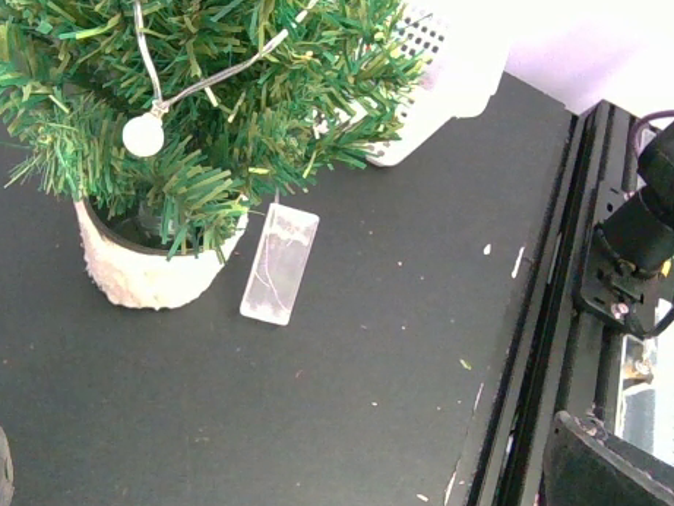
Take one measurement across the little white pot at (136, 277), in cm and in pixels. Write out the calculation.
True size ≈ 8.0 cm
Opposite edges: (83, 245), (203, 293)
Size in the image = √((203 - 83)² + (293 - 245)²) = 129 px
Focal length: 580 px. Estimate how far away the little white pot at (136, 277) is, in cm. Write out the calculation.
Distance = focal length × true size / size in the image = 580 × 8.0 / 129 = 36.0 cm
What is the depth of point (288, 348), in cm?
38.3
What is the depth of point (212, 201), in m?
0.236
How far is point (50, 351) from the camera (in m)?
0.336
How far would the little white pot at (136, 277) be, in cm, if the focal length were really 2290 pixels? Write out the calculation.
Distance = focal length × true size / size in the image = 2290 × 8.0 / 129 = 142.0 cm
